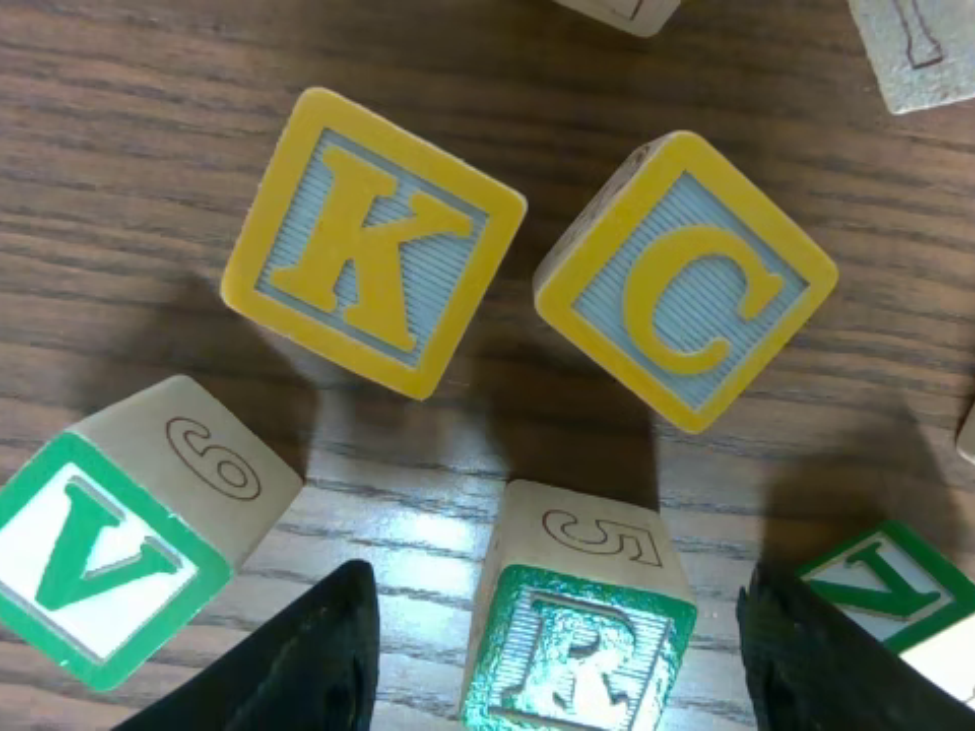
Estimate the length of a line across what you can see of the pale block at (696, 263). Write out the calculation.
Actual span ~ 3.0 cm
Edges: (603, 367), (761, 192)
Apparent span = sqrt((761 - 603)**2 + (367 - 192)**2) = 236 px
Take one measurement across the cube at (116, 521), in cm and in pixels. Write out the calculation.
Actual span ~ 3.0 cm
Edges: (43, 448), (201, 606)
Apparent span = sqrt((201 - 43)**2 + (606 - 448)**2) = 223 px
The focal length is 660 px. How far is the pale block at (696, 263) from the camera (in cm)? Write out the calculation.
Distance from the camera = focal length * actual span / apparent span = 660 * 3.0 / 236 = 8.4 cm
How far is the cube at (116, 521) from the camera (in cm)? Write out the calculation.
Distance from the camera = focal length * actual span / apparent span = 660 * 3.0 / 223 = 8.9 cm
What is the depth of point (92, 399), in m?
0.116
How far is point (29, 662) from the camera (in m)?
0.127
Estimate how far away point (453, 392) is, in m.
0.118
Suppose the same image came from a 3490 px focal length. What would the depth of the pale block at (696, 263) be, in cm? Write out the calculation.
Distance from the camera = focal length * actual span / apparent span = 3490 * 3.0 / 236 = 44.4 cm
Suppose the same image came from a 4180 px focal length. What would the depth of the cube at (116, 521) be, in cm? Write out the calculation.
Distance from the camera = focal length * actual span / apparent span = 4180 * 3.0 / 223 = 56.2 cm
